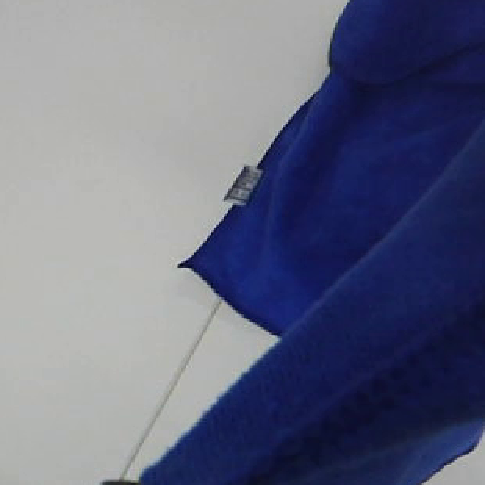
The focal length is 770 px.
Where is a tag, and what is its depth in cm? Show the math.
Pixel: (243, 188)
Opposite edges: (233, 203), (256, 168)
Apparent size = √((256 - 233)² + (203 - 168)²) = 42 px
Real size ≈ 2.8 cm
Distance from the camera = focal length · real size / apparent size = 770 · 2.8 / 42 = 51.3 cm
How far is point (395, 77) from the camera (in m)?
0.468
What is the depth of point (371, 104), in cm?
47.8
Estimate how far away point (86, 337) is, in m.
0.593
